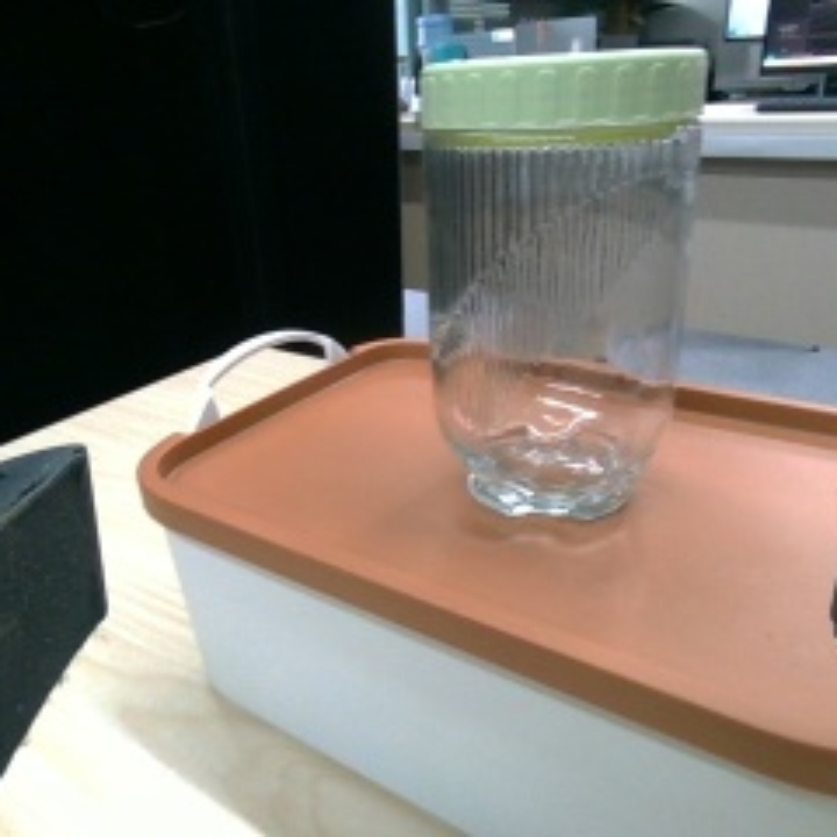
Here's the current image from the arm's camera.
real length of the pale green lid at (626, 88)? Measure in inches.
About 2.9 in
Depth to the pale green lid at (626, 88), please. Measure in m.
About 0.184 m
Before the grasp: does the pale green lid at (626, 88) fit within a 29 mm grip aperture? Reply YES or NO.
YES
